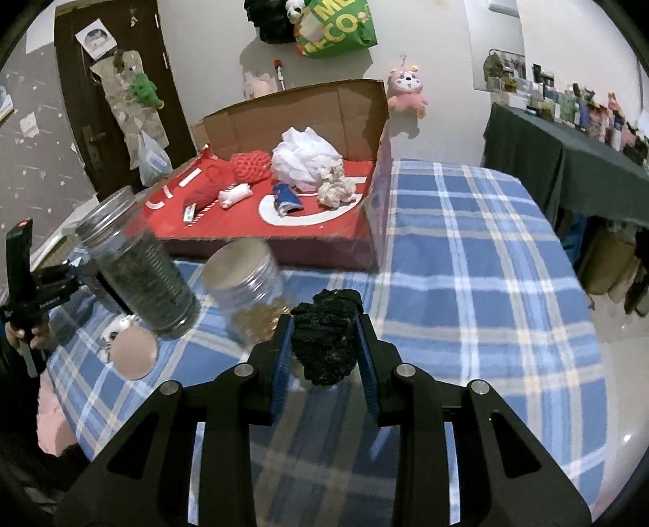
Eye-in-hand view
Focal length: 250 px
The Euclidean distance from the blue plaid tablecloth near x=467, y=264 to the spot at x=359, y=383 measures 5.2 inches.
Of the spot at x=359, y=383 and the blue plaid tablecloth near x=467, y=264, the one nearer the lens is the spot at x=359, y=383.
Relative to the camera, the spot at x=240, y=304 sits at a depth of 4.4 inches.
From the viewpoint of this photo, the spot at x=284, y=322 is 4.3 inches away.
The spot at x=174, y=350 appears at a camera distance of 6.9 inches.
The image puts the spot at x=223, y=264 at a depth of 4.8 inches.
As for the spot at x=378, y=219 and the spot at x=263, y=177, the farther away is the spot at x=263, y=177.
